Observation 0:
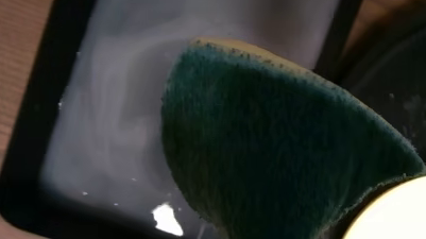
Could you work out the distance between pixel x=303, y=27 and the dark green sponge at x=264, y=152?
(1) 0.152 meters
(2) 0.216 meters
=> (2)
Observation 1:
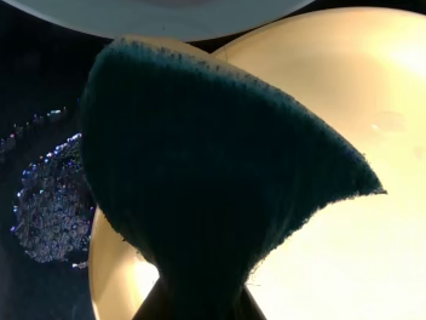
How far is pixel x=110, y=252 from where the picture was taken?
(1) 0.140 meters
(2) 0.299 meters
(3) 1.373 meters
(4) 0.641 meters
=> (1)
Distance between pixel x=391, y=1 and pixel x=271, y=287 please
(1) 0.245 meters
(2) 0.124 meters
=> (2)
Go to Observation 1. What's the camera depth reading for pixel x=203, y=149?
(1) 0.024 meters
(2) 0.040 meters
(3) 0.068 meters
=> (3)
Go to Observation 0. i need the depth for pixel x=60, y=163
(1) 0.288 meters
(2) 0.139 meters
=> (1)
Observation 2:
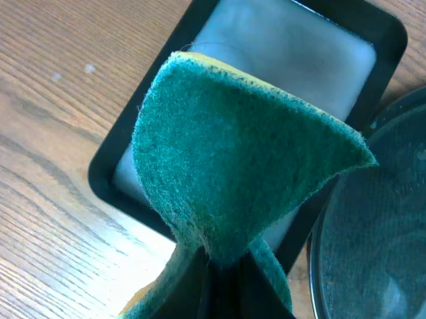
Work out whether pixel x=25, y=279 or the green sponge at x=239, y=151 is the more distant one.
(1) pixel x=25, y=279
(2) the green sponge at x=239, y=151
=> (1)
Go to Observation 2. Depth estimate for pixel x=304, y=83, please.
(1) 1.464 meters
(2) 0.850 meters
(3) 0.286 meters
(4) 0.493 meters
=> (3)
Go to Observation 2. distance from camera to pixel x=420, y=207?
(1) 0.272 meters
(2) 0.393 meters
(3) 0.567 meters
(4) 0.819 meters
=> (1)
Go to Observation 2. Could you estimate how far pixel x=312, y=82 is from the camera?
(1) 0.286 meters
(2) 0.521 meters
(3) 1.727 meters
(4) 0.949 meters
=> (1)
